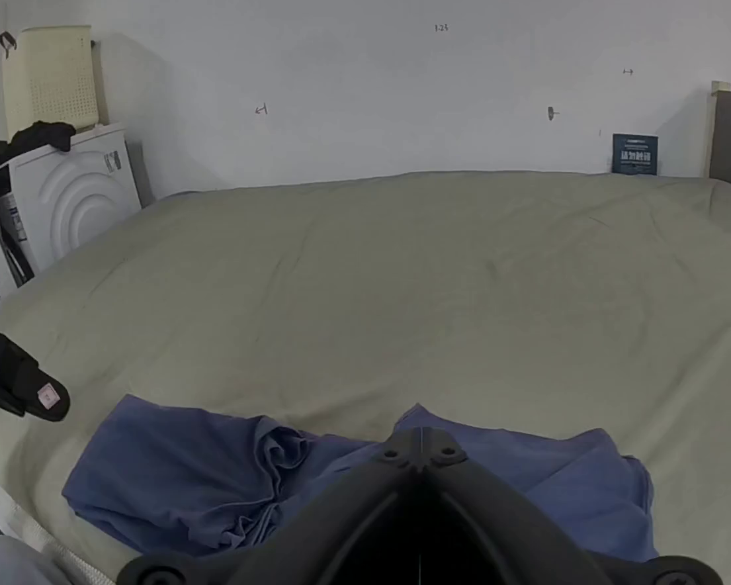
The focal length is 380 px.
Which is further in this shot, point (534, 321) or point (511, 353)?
point (534, 321)

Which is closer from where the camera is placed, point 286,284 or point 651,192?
point 286,284

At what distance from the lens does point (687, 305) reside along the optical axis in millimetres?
352

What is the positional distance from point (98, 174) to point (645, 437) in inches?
63.87

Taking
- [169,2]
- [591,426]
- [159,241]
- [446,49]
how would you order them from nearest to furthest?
[591,426] < [159,241] < [446,49] < [169,2]

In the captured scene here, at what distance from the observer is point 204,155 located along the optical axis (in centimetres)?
134.7

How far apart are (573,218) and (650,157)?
716 millimetres

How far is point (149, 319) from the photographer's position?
523 millimetres

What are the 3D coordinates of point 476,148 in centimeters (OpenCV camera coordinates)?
(34.9, -46.4, 111.1)

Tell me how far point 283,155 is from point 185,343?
0.990m

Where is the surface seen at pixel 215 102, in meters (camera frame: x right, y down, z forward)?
(-0.585, -0.690, 1.232)

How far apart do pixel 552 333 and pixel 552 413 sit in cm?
11.4

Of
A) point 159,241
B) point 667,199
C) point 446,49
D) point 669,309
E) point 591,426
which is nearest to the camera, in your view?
point 591,426

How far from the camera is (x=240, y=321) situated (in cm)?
48.4

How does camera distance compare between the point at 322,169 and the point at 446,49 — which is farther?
the point at 322,169

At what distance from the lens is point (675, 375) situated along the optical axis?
27.5 centimetres

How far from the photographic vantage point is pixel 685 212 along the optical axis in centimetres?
58.0

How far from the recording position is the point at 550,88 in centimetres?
95.5

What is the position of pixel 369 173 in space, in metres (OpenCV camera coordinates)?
(0.007, -0.404, 1.237)

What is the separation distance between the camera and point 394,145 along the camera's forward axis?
3.844 ft

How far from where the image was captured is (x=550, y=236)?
57.2 centimetres

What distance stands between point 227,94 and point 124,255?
2.465 ft

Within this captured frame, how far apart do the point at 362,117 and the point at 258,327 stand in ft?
3.046
